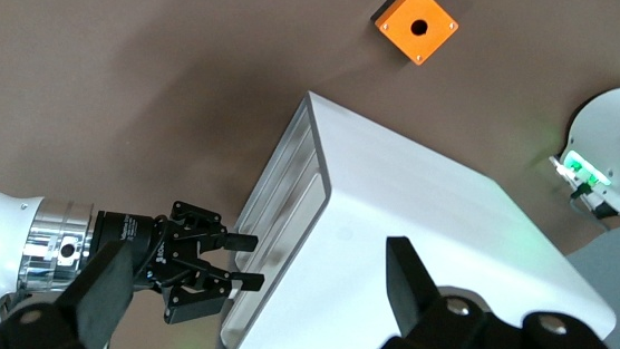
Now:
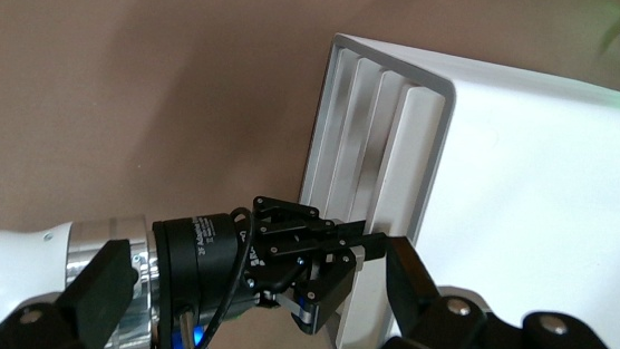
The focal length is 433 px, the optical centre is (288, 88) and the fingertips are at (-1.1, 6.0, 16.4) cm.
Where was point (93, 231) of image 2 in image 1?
[54, 208]
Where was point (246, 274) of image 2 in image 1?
[149, 267]
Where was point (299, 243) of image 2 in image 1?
[195, 255]
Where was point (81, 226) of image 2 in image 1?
[48, 203]
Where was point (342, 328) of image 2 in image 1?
[230, 317]
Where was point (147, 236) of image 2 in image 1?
[90, 221]
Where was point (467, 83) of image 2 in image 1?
[343, 192]
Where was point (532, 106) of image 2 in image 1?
[384, 221]
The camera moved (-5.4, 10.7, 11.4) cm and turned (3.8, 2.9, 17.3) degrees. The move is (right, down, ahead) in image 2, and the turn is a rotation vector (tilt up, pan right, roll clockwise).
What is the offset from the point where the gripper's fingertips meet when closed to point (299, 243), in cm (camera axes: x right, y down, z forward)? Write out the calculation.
In image 1: (195, 255)
Lens distortion: small
Corrected for the turn = (195, 255) rotated by (-3.8, -2.9, -17.3) degrees = (230, 315)
Disparity in y = 315 - 243 = 72 px
Pixels from centre = 315 - 88 = 227 px
Depth = (focal length × move down - pixels from centre × move ahead) / disparity = (433 × 10.7 - 227 × 11.4) / 72 = (4633.1 - 2587.8) / 72 = 2045.3 / 72 = 28.4 cm
Right of the camera = (x - centre x) × depth / focal length = (299 - 288) × 28.4 / 433 = 0.7 cm
Down from the camera = (y - centre y) × depth / focal length = (243 - 88) × 28.4 / 433 = 10.2 cm
From the fingertips = (right, down, depth) - fingertips = (0.7, 10.2, 28.4) - (-1.1, 6.0, 16.4) = (1.8, 4.2, 12.0) cm
Would the fingertips close on that exact spot? no
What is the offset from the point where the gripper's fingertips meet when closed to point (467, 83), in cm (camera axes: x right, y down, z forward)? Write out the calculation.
In image 1: (343, 192)
Lens distortion: small
Corrected for the turn = (343, 192) rotated by (-3.8, -2.9, -17.3) degrees = (355, 203)
Disparity in y = 203 - 83 = 120 px
Pixels from centre = 203 - 88 = 115 px
Depth = (focal length × move down - pixels from centre × move ahead) / disparity = (433 × 10.7 - 115 × 11.4) / 120 = (4633.1 - 1311) / 120 = 3322.1 / 120 = 27.7 cm
Right of the camera ≈ 11.6 cm
Down from the camera ≈ -0.4 cm
From the fingertips = (right, down, depth) - fingertips = (11.6, -0.4, 27.7) - (-1.1, 6.0, 16.4) = (12.7, -6.4, 11.3) cm
Would the fingertips close on that exact spot? no
